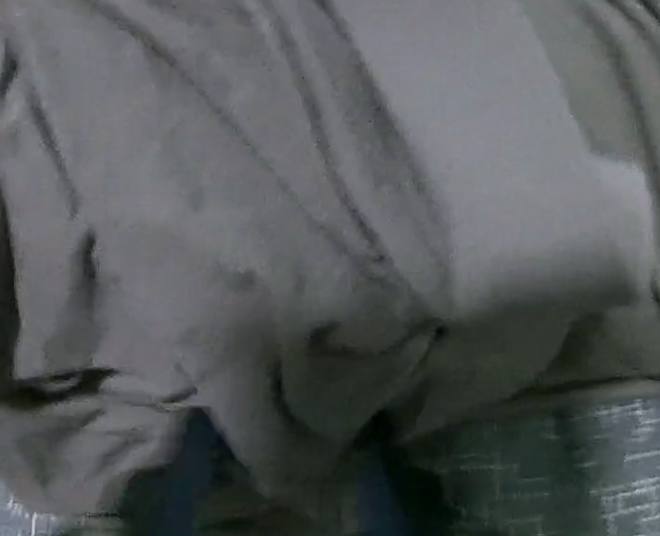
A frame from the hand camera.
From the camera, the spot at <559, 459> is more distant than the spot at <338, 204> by 4.4 centimetres.
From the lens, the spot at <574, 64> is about 10.5 centimetres away.
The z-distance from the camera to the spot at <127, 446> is 12.6 centimetres.
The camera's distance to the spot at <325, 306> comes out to 9.7 centimetres.
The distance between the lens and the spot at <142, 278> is 9.9 centimetres.
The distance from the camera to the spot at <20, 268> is 10.4 centimetres.
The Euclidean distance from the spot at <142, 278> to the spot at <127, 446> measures 5.2 centimetres.
